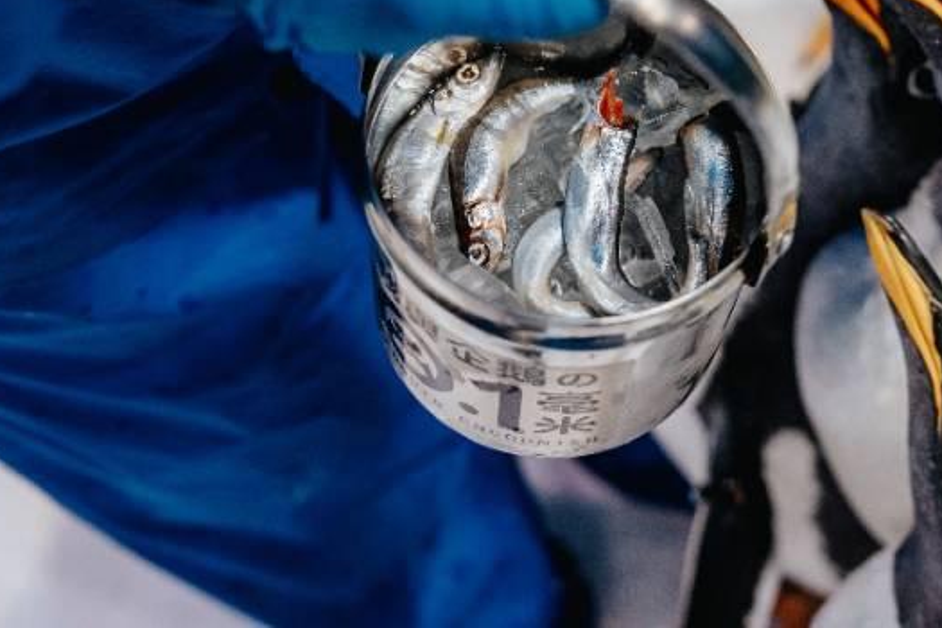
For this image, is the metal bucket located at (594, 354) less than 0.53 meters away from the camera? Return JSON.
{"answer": false}
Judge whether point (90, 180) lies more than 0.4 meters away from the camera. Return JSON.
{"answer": true}
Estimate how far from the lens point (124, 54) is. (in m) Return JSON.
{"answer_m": 0.889}
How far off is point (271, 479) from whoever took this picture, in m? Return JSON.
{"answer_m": 1.111}
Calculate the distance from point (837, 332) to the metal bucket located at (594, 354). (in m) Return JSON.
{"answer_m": 0.284}
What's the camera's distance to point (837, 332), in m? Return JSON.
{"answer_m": 1.084}
